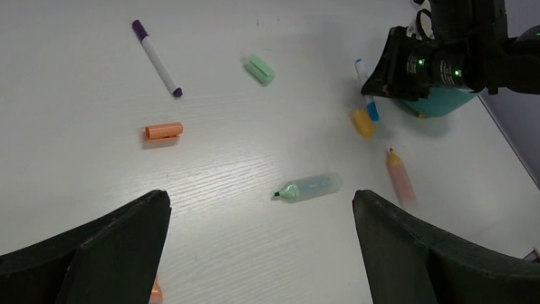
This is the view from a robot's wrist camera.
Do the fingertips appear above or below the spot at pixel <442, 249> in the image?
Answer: above
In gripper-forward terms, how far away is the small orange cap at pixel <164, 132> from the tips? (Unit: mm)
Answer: about 193 mm
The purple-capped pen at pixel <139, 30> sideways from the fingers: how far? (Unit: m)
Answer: 0.168 m left
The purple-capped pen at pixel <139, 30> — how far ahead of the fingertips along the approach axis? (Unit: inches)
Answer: about 13.3 in
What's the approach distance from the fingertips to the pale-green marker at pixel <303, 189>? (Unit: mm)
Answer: about 171 mm
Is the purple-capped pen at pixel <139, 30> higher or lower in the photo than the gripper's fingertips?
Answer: higher
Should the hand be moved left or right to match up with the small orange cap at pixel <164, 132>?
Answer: left
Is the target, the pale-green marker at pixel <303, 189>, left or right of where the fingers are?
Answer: right
